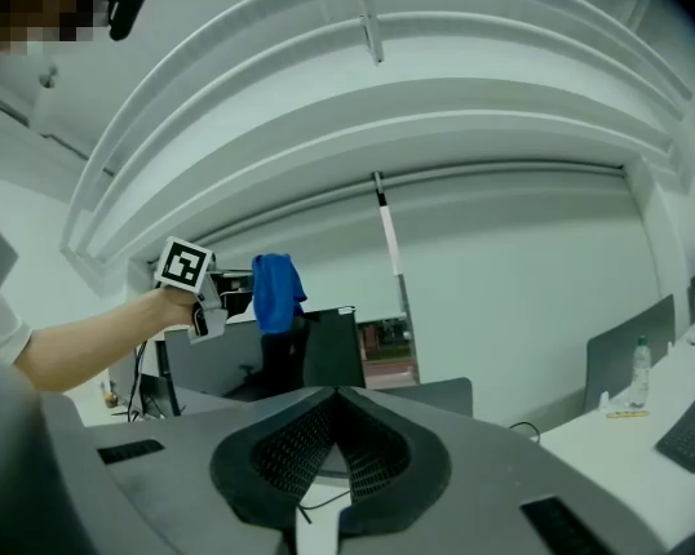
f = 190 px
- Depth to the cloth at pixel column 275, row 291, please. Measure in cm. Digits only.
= 30.5
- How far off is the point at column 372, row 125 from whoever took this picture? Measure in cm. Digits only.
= 74.3
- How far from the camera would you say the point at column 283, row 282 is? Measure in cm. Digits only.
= 32.0
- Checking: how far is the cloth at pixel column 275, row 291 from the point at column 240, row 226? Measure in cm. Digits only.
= 86.4
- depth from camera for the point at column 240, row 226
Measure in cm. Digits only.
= 97.0
